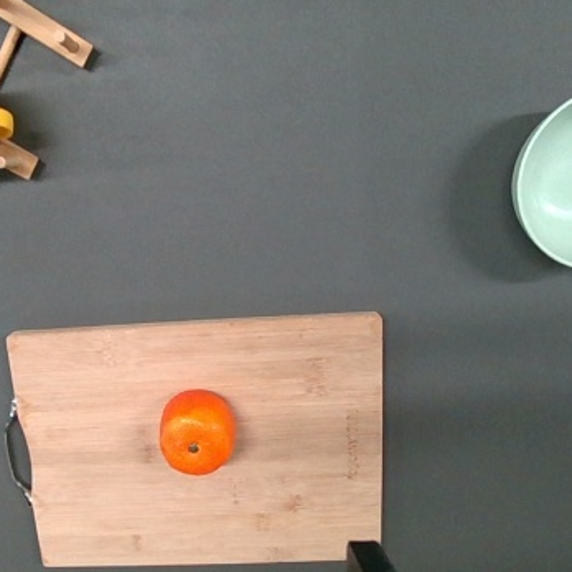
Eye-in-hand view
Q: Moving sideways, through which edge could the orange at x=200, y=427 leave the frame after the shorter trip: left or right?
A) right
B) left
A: B
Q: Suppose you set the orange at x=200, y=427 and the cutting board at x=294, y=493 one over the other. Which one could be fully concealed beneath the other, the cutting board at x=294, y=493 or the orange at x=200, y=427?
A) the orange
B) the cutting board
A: A
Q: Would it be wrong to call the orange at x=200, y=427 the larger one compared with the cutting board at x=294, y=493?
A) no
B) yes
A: B
